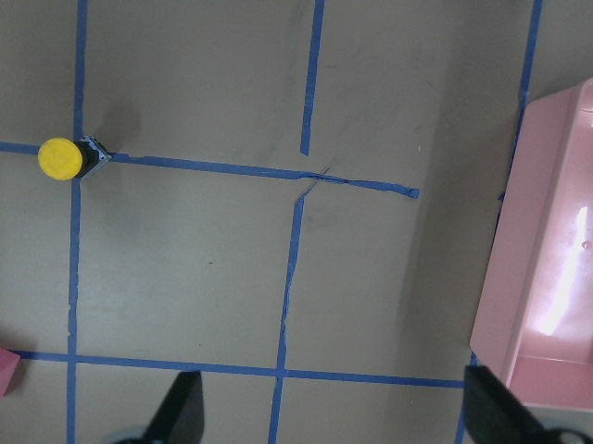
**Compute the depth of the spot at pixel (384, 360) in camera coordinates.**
I'd estimate 20.8 inches.

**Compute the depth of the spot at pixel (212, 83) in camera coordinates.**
I'd estimate 18.2 inches.

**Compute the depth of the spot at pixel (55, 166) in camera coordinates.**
I'd estimate 15.3 inches.

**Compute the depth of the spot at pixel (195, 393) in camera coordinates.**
I'd estimate 5.3 inches.

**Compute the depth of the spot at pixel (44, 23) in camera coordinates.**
I'd estimate 17.4 inches.

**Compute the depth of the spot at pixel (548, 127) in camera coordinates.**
I'd estimate 17.0 inches.

